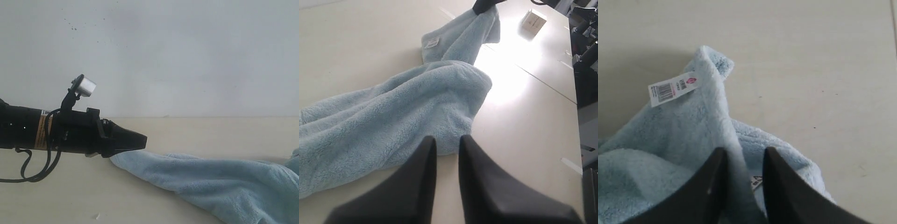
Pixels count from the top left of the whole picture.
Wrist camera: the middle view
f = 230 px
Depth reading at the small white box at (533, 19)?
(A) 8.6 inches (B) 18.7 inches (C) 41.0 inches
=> (C) 41.0 inches
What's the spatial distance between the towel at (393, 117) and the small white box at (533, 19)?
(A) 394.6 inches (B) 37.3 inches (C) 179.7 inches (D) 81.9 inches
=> (B) 37.3 inches
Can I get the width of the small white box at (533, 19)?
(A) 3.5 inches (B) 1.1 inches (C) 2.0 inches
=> (A) 3.5 inches
